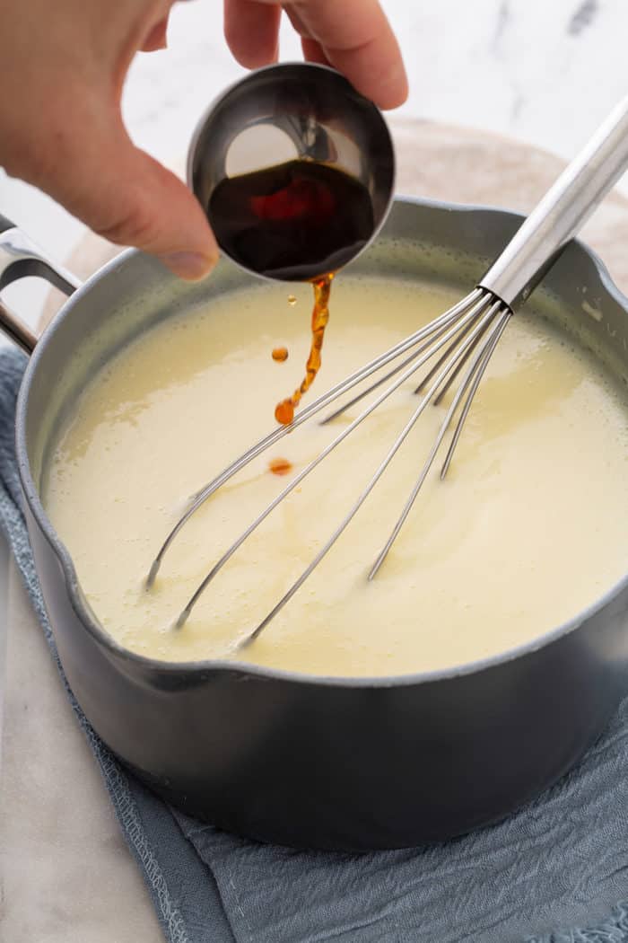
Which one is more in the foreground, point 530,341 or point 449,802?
Point 449,802.
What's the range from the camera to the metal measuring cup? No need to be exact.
489 millimetres.
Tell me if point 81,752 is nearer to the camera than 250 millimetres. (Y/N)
N.
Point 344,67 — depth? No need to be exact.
512 millimetres.
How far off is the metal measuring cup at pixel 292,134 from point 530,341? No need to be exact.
137 millimetres.
